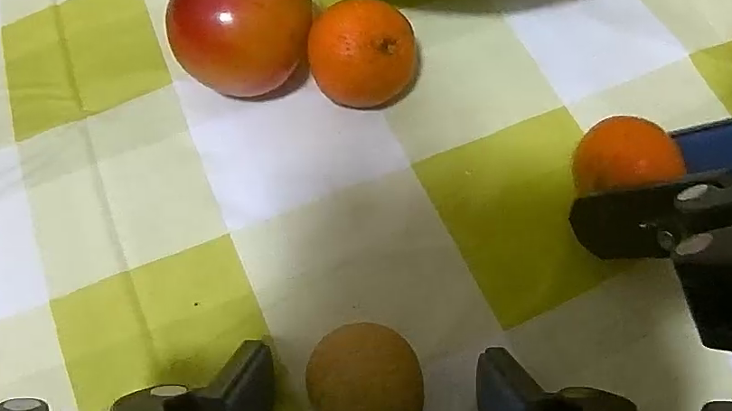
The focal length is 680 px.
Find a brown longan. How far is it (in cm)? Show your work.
Position in the image: (365, 385)
Opposite edges: (305, 387), (424, 387)
Size in pixels = 424 − 305 = 119 px
True size ≈ 2.7 cm
Depth = focal length × true size / size in pixels = 680 × 2.7 / 119 = 15.4 cm
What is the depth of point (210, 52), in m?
0.182
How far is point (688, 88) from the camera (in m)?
0.218
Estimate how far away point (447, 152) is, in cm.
20.3
